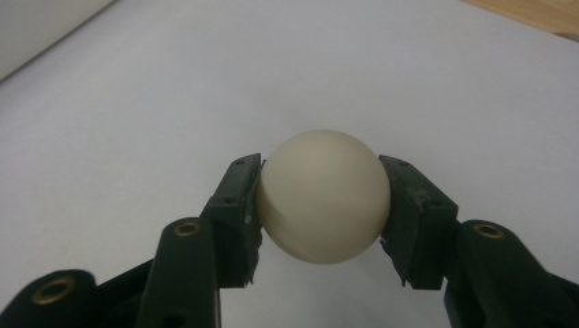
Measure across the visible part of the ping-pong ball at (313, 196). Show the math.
Physical size ≈ 3.8 cm
Edge pixels: (257, 196), (389, 196)
Size in the image = 389 − 257 = 132 px
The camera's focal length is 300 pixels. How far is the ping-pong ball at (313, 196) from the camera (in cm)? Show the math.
Depth = focal length × physical size ÷ size in the image = 300 × 3.8 ÷ 132 = 8.6 cm
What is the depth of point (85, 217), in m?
0.197
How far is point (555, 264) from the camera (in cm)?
16.3
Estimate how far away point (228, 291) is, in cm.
17.1
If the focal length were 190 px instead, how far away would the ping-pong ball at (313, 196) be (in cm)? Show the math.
Depth = focal length × physical size ÷ size in the image = 190 × 3.8 ÷ 132 = 5.5 cm
